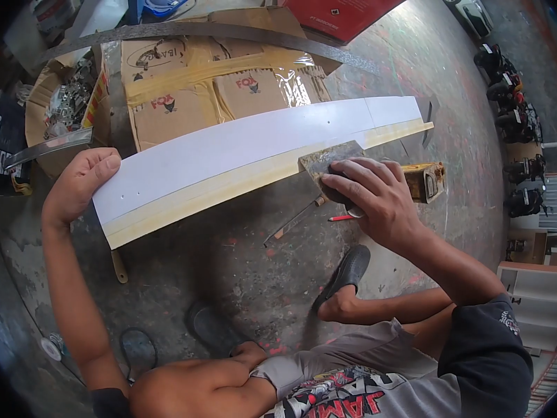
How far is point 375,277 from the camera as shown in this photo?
2.561 feet

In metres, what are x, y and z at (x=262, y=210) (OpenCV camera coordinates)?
(-0.042, 0.003, 0.584)

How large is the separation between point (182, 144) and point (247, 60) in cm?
18.0

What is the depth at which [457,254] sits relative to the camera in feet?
0.781

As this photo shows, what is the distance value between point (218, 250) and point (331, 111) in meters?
0.426

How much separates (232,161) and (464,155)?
6.281ft

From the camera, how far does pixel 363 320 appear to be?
47.5cm

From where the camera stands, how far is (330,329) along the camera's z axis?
69.3 cm

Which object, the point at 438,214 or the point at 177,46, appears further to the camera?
the point at 438,214

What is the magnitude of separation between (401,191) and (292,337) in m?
0.599

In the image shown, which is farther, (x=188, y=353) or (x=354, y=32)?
(x=188, y=353)

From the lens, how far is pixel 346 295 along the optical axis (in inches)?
22.52

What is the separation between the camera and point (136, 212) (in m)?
0.223

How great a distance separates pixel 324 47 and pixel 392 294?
3.219ft

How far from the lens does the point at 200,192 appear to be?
257 mm

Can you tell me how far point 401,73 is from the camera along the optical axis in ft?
2.863

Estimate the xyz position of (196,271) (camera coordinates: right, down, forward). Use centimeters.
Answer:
(-21.5, 16.3, 51.8)

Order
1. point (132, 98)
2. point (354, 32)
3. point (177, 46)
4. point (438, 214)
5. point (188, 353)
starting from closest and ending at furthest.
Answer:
point (132, 98) < point (177, 46) < point (354, 32) < point (188, 353) < point (438, 214)

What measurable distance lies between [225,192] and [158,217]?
0.302 feet

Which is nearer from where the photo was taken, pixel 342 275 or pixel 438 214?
pixel 342 275

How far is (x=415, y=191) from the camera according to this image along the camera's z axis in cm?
54.7

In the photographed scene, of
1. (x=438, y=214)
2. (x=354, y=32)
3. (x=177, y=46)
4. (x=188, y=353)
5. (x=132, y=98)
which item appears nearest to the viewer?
(x=132, y=98)

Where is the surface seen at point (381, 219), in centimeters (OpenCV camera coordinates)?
(13.0, 1.3, 24.9)
